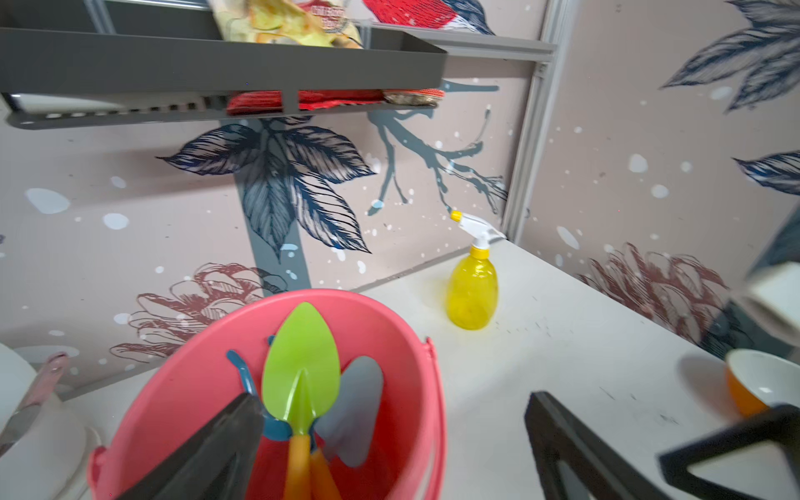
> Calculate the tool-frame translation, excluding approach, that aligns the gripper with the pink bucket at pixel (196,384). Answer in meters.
0.161 m left, then 0.109 m down
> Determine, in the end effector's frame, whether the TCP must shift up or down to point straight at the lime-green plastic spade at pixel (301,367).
down
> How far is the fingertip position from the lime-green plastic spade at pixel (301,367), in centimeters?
21.0 cm
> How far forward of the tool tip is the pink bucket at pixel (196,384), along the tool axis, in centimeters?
9.3 cm
